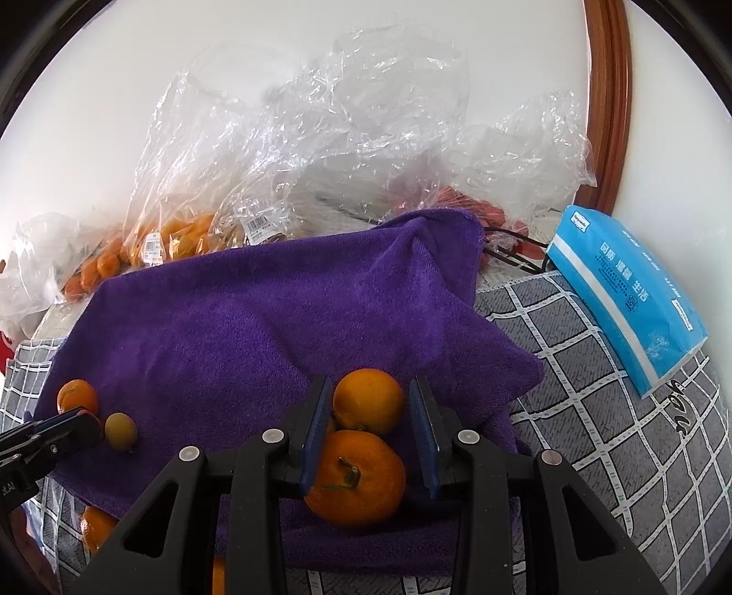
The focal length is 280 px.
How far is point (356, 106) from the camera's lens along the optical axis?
0.560 feet

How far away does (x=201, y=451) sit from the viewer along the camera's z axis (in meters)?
0.065

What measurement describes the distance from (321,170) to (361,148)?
0.130 ft

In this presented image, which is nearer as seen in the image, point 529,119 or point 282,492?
point 282,492

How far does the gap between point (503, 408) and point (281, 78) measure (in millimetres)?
385

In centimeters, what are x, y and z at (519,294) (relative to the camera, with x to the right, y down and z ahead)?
(11.5, -1.4, 19.8)

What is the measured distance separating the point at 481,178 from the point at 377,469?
0.966 ft

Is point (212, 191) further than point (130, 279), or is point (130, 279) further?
point (212, 191)

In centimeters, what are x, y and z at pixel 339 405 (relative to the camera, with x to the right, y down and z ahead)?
(-1.5, 4.3, 12.4)

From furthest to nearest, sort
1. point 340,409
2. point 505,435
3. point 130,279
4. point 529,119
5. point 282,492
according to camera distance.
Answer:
point 529,119
point 130,279
point 340,409
point 505,435
point 282,492

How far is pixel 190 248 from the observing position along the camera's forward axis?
0.834ft

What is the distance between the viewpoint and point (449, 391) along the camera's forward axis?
0.130 metres

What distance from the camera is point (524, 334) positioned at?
0.575 ft

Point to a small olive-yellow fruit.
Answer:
(120, 431)

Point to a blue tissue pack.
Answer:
(626, 298)

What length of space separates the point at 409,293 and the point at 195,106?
11.31 inches

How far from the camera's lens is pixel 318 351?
0.569ft

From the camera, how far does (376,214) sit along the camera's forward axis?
0.806ft

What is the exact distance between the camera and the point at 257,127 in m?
0.233

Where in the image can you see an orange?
(77,396)
